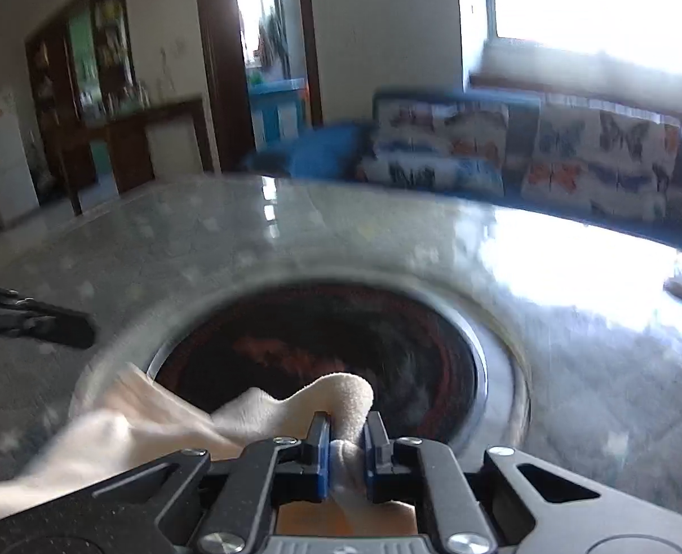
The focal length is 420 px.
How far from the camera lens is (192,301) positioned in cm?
35.9

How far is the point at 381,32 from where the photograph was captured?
1.82 m

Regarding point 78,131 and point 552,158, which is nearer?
point 552,158

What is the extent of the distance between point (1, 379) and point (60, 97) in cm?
469.6

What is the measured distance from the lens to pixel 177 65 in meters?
2.52

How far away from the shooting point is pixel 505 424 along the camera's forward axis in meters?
0.21

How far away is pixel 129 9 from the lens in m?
2.45

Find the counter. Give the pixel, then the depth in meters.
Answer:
(598, 381), 0.230 meters

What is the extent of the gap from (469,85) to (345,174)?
825mm

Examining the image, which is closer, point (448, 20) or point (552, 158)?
point (552, 158)

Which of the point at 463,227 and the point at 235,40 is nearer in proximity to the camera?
the point at 463,227

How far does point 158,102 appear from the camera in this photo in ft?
8.87

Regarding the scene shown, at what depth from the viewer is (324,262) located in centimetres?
40.3

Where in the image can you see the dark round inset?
(322, 347)

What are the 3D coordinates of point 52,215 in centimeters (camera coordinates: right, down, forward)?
(-282.1, -67.6, 338.4)

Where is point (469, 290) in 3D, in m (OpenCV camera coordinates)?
(0.107, 0.010, 0.339)

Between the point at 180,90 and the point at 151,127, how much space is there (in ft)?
1.18

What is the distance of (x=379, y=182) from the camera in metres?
1.65

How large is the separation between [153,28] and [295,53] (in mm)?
1688
